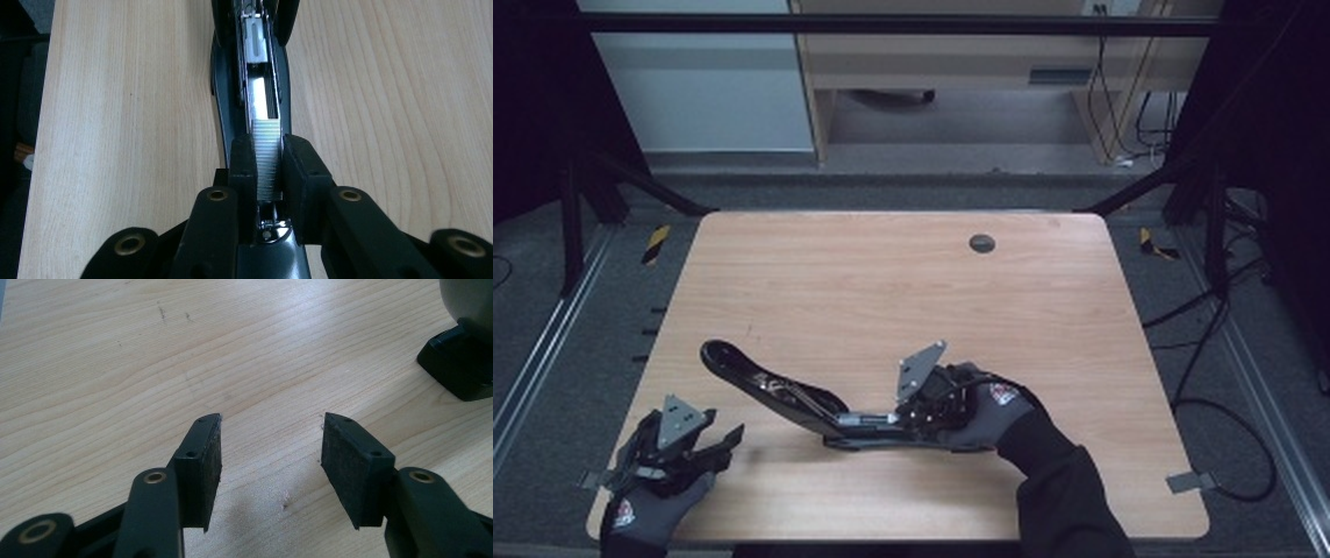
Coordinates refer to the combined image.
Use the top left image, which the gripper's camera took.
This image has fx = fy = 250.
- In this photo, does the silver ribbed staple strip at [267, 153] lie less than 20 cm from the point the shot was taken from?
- Yep
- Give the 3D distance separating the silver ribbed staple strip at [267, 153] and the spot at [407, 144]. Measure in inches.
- About 4.7 in
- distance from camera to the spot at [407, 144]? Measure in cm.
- About 17.0 cm
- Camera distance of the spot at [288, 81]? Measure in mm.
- About 165 mm
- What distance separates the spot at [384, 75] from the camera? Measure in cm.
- About 18.5 cm
